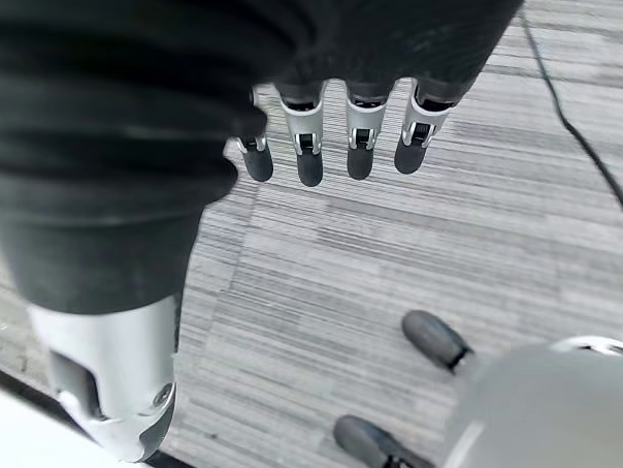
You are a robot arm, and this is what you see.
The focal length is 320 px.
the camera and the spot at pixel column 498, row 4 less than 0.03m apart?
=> No.
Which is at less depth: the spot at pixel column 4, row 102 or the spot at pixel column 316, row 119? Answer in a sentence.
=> In the comparison between the spot at pixel column 4, row 102 and the spot at pixel column 316, row 119, the closer to the camera is the spot at pixel column 4, row 102.
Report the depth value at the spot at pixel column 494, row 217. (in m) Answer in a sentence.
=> The spot at pixel column 494, row 217 appears at a camera distance of 0.586m.
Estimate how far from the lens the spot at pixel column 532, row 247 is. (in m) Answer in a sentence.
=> In this image, the depth of the spot at pixel column 532, row 247 is roughly 0.567m.
